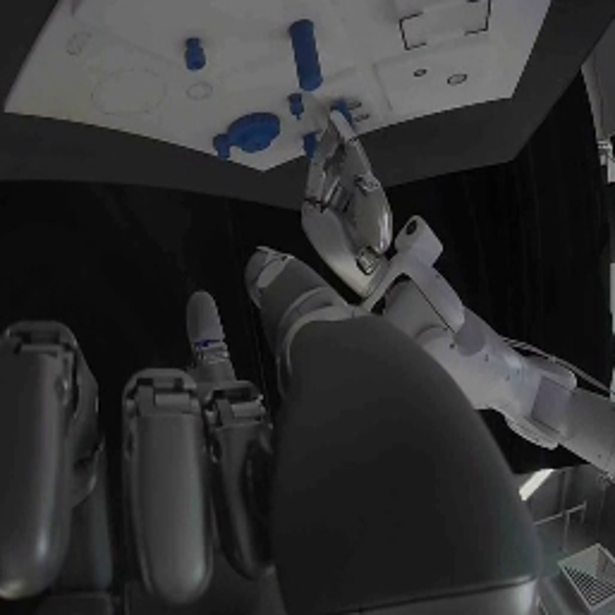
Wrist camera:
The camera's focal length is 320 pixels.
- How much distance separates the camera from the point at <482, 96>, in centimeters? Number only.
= 34.4
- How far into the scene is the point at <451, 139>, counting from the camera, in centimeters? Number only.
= 51.6
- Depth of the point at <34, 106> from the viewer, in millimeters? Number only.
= 180
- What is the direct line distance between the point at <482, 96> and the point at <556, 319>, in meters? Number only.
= 1.357
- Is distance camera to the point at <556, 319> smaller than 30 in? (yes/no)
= no
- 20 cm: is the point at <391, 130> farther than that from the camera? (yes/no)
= yes
